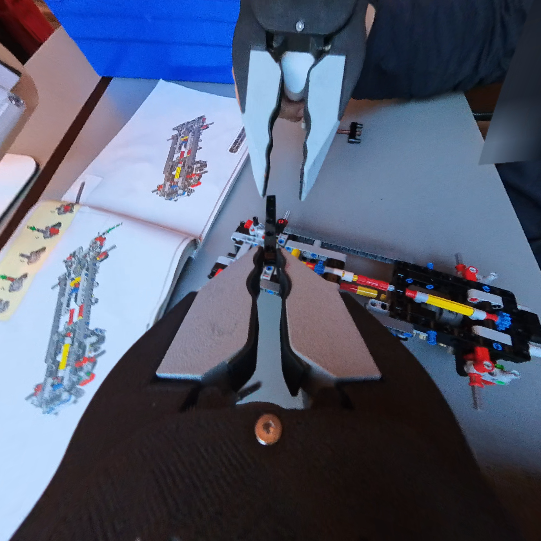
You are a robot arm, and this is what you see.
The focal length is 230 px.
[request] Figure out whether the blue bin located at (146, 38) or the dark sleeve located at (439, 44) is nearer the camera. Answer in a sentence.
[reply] The dark sleeve is closest.
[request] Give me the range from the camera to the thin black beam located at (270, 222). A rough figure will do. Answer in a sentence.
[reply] Its depth is about 7 in.
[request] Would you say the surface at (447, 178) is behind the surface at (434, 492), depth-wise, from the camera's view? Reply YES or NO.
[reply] YES.
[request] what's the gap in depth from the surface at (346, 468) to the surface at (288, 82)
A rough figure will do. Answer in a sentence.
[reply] It's 6 in farther away.
